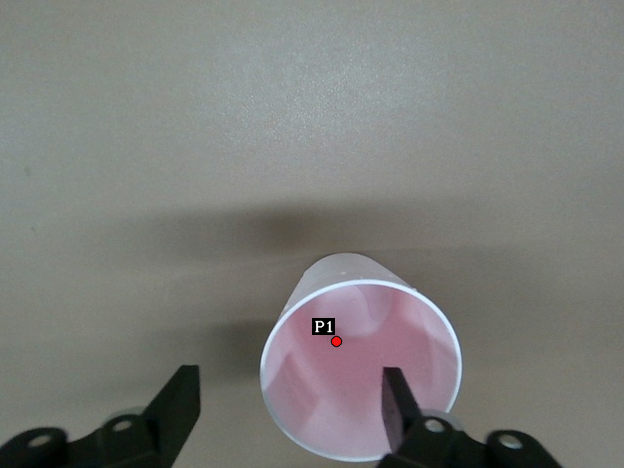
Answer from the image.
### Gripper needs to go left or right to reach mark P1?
right

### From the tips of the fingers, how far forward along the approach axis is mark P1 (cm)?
5.2

